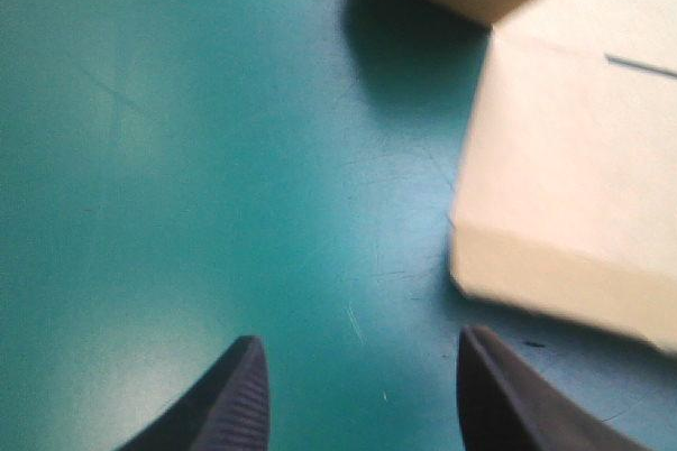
Projected onto the approach axis, the distance from the fingertips to the box near (595, 187) comes to 17.1 centimeters.
From the hand's current position, the box near (595, 187) is to the right.
